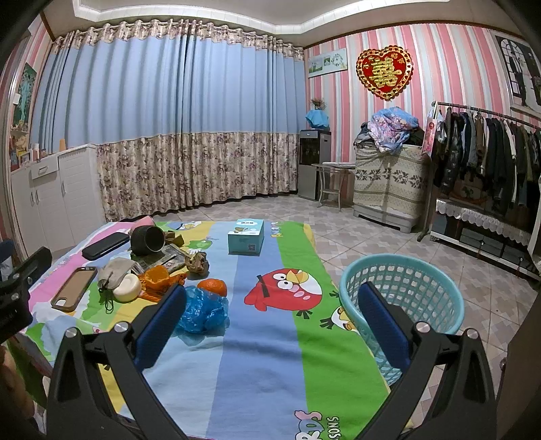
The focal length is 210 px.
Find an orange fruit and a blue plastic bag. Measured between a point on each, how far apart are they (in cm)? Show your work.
Orange fruit: at (213, 286), depth ≈ 29.2 cm
Blue plastic bag: at (203, 310), depth ≈ 23.4 cm
Difference across the image ≈ 1.4 cm
Depth difference = 29.2 - 23.4 = 5.8 cm
Total distance = √(difference across the image² + depth difference²) = √(1.4² + 5.8²) = 6.0 cm
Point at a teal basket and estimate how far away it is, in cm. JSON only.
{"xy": [402, 291], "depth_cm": 39.3}
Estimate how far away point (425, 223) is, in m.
1.732
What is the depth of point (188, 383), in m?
0.159
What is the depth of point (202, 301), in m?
0.242
